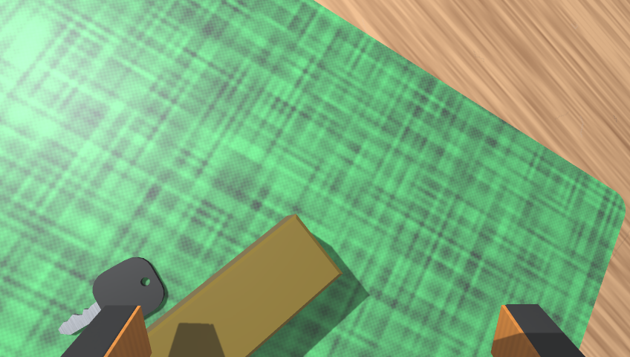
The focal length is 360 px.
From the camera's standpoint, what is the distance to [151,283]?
0.167m

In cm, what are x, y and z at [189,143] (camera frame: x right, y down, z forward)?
(-6.2, -1.8, 18.0)

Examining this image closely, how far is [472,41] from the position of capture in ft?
0.720

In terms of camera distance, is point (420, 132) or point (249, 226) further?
point (420, 132)

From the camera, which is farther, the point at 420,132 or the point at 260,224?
the point at 420,132

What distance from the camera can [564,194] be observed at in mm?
217

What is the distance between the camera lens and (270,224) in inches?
7.19

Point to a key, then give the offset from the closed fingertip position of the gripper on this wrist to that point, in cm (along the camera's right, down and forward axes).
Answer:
(121, 291), offset (-8.9, 0.6, 5.6)

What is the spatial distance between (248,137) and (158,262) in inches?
2.92

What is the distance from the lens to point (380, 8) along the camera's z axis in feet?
0.691

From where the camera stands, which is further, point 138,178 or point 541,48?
point 541,48

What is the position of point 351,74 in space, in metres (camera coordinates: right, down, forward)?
(0.020, -0.058, 0.201)

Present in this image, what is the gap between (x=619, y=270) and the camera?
0.219 meters

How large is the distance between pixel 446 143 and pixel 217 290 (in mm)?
146

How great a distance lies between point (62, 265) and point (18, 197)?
0.121ft

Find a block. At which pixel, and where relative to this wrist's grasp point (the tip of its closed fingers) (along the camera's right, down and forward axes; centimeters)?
(247,297), offset (-2.8, 0.1, 3.2)

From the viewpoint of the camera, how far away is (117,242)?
0.554 ft

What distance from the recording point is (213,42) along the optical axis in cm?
18.9

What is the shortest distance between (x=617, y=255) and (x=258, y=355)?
0.719 ft
